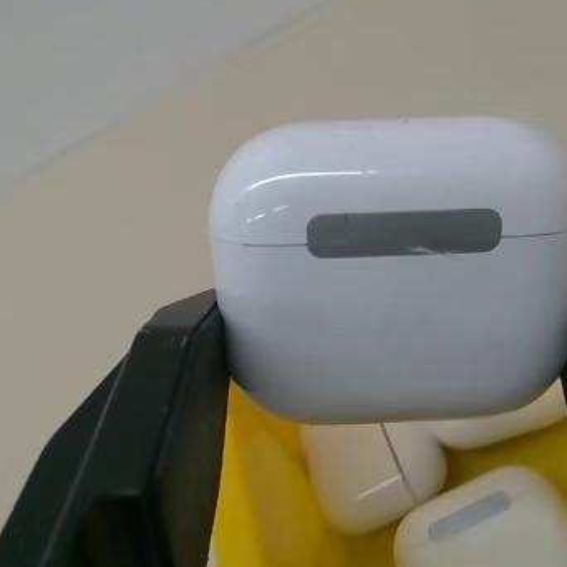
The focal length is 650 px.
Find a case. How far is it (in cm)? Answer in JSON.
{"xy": [395, 262], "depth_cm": 8.3}
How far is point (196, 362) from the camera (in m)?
0.076
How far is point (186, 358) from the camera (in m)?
0.075
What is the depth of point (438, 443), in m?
0.196
